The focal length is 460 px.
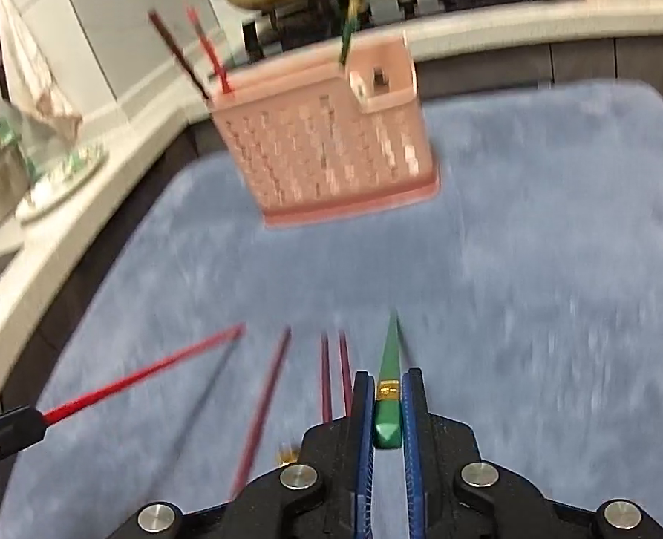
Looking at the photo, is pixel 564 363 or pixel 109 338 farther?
pixel 109 338

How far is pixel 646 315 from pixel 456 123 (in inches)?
13.04

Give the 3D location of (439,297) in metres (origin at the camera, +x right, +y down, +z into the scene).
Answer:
(0.078, 0.020, 0.329)

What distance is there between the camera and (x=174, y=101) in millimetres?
843

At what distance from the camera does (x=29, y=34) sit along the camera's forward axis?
71.2cm

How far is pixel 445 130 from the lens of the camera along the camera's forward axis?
502mm

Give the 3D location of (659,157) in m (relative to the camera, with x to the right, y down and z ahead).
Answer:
(0.311, -0.110, 0.350)

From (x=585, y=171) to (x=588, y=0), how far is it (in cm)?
51.2

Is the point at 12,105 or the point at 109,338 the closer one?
the point at 109,338

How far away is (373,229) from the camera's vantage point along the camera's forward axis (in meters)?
0.41

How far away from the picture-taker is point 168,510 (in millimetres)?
68

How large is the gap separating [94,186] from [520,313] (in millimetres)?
611

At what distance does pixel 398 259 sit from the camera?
14.76 inches

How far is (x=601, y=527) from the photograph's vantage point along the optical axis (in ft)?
0.19

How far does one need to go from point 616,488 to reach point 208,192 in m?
0.55

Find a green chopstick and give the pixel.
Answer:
(390, 362)

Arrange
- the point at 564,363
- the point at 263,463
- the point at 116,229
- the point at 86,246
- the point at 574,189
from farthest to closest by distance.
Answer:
the point at 116,229
the point at 86,246
the point at 574,189
the point at 263,463
the point at 564,363
